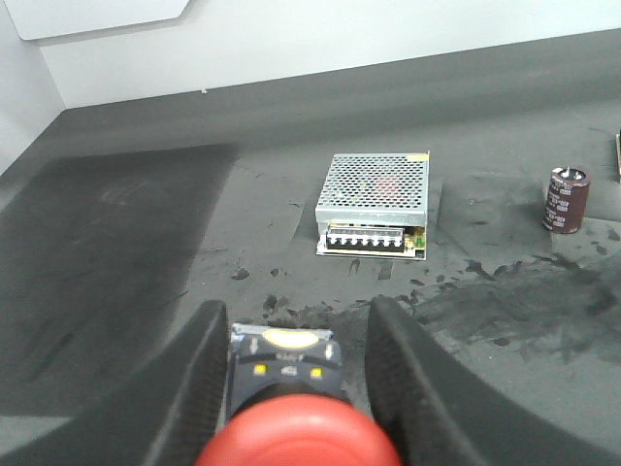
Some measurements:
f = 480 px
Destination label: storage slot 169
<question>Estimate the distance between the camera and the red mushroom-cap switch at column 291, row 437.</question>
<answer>0.081 metres</answer>
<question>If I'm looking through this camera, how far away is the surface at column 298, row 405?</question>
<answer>0.086 metres</answer>
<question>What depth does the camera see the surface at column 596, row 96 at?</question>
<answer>0.630 metres</answer>
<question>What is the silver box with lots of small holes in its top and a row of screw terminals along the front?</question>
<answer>A power supply unit</answer>
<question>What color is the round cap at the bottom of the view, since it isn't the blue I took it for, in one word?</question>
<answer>Red</answer>
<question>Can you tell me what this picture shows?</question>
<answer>A gripper holds a red-capped switch above a dark, smudged surface with a few electronic parts on it.</answer>
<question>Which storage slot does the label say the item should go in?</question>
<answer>Slot 169</answer>
